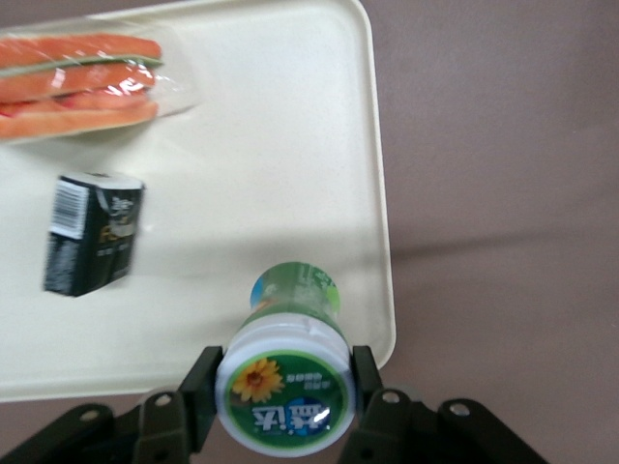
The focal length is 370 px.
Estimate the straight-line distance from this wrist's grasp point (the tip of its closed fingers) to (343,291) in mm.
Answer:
119

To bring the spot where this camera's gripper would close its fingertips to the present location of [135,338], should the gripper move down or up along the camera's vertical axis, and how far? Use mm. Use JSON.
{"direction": "down", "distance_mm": 29}

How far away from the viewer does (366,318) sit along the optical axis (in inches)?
10.68

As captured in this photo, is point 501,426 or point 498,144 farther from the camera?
point 498,144

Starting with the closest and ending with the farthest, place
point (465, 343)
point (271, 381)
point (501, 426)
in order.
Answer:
point (501, 426) < point (271, 381) < point (465, 343)

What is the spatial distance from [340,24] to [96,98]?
0.512 feet

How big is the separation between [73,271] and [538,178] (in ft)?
1.001

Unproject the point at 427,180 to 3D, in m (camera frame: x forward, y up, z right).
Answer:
(0.256, 0.036, 0.078)

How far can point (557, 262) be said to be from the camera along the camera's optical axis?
0.851 ft

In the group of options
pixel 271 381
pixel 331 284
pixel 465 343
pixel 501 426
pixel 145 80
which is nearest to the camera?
pixel 501 426

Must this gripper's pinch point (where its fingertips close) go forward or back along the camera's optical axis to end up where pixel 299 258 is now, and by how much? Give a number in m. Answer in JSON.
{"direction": "forward", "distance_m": 0.113}

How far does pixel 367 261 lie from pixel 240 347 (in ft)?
0.482

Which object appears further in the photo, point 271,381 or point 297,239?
point 297,239

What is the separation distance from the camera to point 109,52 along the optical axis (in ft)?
0.694

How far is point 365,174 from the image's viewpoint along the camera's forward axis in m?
0.256

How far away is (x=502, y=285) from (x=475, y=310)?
2.6 cm

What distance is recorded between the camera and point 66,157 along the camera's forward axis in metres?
0.267

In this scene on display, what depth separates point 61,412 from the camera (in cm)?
30.5

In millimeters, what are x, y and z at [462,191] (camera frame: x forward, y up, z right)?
(256, 28, 102)

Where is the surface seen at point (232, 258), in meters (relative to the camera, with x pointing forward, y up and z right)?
(0.271, -0.019, -0.059)

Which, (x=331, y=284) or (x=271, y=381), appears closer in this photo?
(x=271, y=381)

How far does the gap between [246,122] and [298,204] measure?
0.067m

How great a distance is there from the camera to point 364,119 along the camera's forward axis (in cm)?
24.9

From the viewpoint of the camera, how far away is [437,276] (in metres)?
0.267

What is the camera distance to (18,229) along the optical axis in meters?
0.279

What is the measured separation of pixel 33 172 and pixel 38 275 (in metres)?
0.079

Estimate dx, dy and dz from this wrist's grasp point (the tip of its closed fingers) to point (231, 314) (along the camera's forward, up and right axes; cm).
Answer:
(12.4, -0.8, -5.2)
